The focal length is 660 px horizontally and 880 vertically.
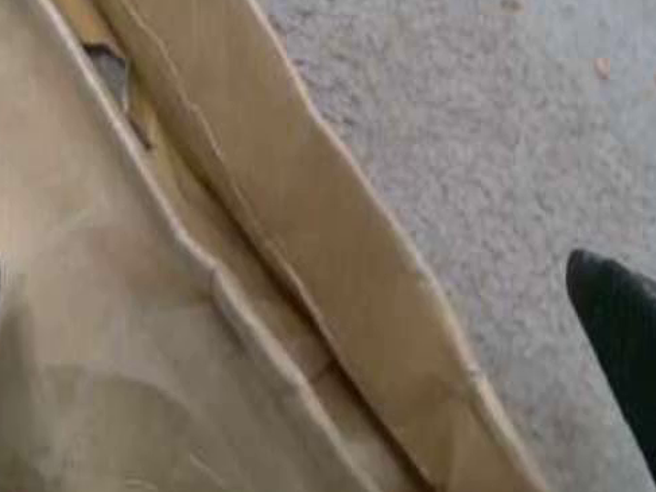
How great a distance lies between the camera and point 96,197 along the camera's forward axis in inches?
4.80

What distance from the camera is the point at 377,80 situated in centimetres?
19.7

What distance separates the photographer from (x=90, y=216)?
0.399ft

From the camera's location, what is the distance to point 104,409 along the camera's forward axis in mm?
110

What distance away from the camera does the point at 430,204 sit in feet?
0.601

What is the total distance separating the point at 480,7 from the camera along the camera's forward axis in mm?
225

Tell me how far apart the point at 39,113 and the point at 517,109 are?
141 mm

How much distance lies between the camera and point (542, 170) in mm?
202

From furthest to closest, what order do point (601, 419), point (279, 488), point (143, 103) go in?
point (601, 419) > point (143, 103) > point (279, 488)

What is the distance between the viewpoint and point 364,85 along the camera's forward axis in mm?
194

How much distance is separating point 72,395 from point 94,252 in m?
0.021

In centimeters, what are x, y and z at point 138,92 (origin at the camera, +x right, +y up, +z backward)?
(-4.5, 2.7, -14.9)

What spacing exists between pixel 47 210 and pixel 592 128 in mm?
165

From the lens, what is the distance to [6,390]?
11.4 cm

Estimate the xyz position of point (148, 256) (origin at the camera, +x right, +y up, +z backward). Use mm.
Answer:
(-33, -1, -117)

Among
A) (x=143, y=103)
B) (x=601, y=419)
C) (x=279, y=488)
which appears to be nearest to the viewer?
(x=279, y=488)

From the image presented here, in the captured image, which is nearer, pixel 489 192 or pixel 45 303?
pixel 45 303

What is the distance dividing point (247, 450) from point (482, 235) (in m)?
0.098

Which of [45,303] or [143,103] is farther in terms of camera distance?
[143,103]

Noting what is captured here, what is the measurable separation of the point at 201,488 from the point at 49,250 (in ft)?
0.152

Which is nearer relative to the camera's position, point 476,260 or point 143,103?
point 143,103

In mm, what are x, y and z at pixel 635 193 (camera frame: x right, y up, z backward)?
(89, 12, -211)

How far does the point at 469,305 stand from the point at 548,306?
0.023 metres
